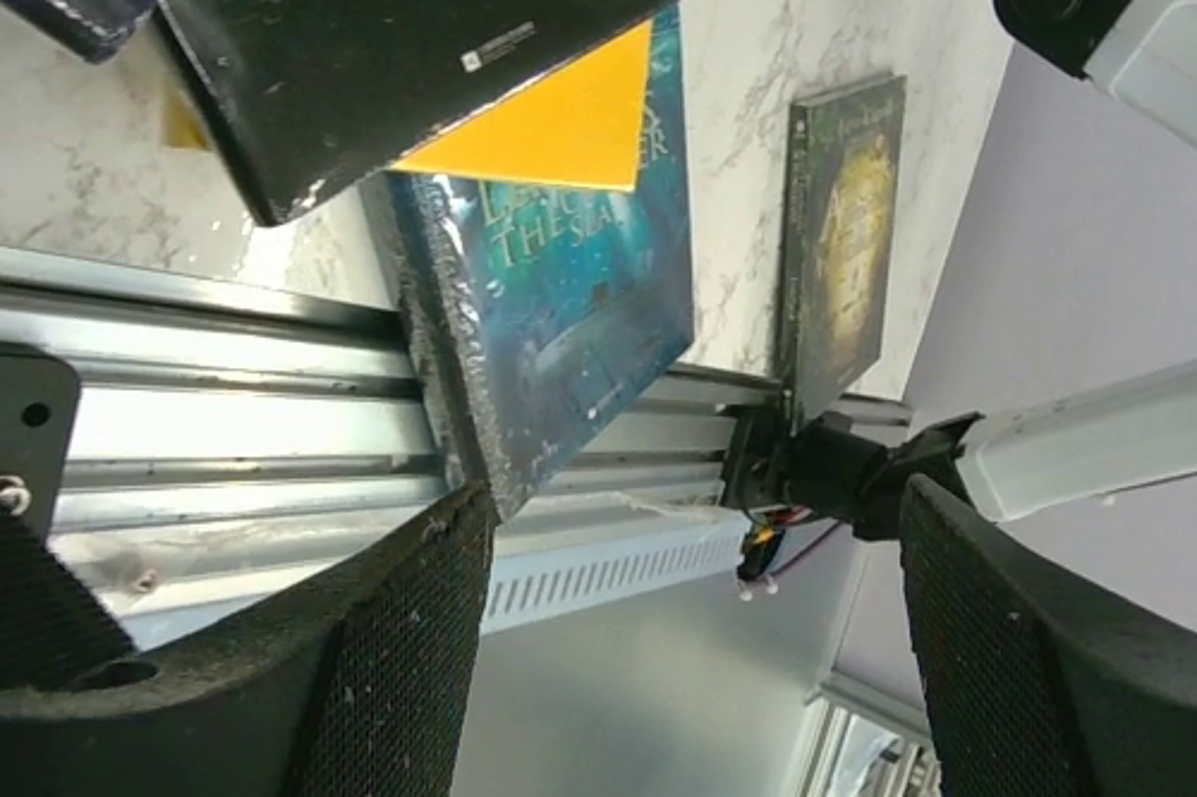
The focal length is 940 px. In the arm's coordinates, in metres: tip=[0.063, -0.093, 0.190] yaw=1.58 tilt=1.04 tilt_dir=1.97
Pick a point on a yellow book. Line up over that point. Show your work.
Yellow book: at (568, 130)
Where the gripper would land: (68, 257)
Offset right in the picture ≈ 0.130 m
Offset up in the picture ≈ 0.007 m
Picture right, in the arm's axes = (cos(yaw), sin(yaw)) = (cos(1.58), sin(1.58)) = (-0.009, 1.000)
Picture up, in the arm's axes = (-sin(yaw), cos(yaw)) = (-1.000, -0.009)
Move = offset right · picture right + offset up · picture up = 0.130 · (-0.009, 1.000) + 0.007 · (-1.000, -0.009) = (-0.008, 0.130) m
New position = tip + move = (0.063, -0.093) + (-0.008, 0.130) = (0.055, 0.037) m
Distance to move = √((-0.008)² + 0.130²) = 0.130 m
Lined up to begin with (within 0.02 m)? 0.130 ≥ 0.02, so no
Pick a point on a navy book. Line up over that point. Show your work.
Navy book: at (547, 297)
Where the gripper would land: (68, 257)
Offset right in the picture ≈ 0.143 m
Offset up in the picture ≈ -0.065 m
Picture right, in the arm's axes = (cos(yaw), sin(yaw)) = (cos(1.58), sin(1.58)) = (-0.009, 1.000)
Picture up, in the arm's axes = (-sin(yaw), cos(yaw)) = (-1.000, -0.009)
Move = offset right · picture right + offset up · picture up = 0.143 · (-0.009, 1.000) + (-0.065) · (-1.000, -0.009) = (0.064, 0.144) m
New position = tip + move = (0.063, -0.093) + (0.064, 0.144) = (0.127, 0.051) m
Distance to move = √(0.064² + 0.144²) = 0.158 m
Lined up to begin with (within 0.02 m)? 0.158 ≥ 0.02, so no
